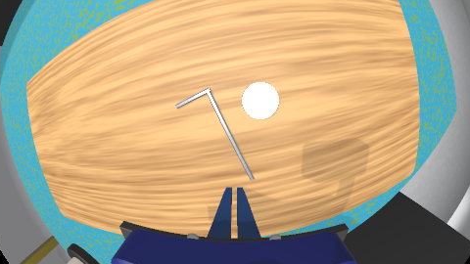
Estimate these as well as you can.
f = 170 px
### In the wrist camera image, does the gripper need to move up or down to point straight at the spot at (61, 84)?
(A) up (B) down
A

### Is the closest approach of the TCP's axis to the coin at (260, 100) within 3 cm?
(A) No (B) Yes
A

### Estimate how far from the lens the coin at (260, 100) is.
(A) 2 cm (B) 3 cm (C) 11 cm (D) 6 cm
C

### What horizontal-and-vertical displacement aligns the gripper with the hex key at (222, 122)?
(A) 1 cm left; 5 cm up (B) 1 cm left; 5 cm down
A

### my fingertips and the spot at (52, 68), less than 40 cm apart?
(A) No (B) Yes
B

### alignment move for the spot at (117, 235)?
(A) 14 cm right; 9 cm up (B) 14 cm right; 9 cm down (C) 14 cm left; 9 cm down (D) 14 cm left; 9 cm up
C

